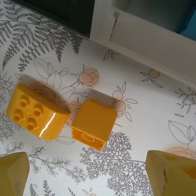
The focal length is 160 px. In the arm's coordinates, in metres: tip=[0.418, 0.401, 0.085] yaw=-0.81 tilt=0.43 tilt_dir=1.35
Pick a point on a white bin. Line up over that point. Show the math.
White bin: at (149, 38)
Spot straight below the gripper: (97, 139)
Gap right in the image ≈ 0.036 m
Gap up in the image ≈ 0.070 m
Image right, in the arm's axes = (cos(yaw), sin(yaw)) = (cos(-0.81), sin(-0.81)) = (0.689, -0.724)
Image up, in the arm's axes = (-sin(yaw), cos(yaw)) = (0.724, 0.689)
Move = gap right × image right + gap up × image up = 0.036 × (0.689, -0.724) + 0.070 × (0.724, 0.689) = (0.075, 0.022) m
Target = tip + move = (0.418, 0.401) + (0.075, 0.022) = (0.493, 0.423) m
Length of the move = √(0.075² + 0.022²) = 0.078 m
Already lined up (within 0.02 m)? 0.078 ≥ 0.02, so no
